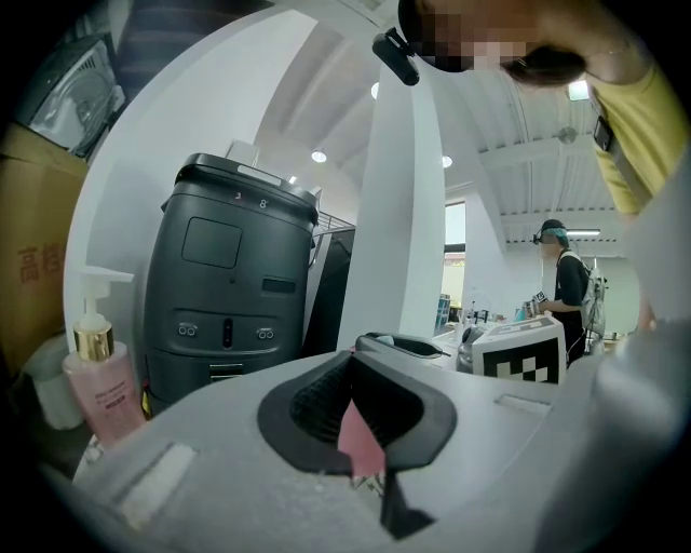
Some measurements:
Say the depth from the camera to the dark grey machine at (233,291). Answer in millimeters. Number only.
408

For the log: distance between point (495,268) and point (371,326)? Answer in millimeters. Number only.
5426

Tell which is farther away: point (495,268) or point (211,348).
point (495,268)

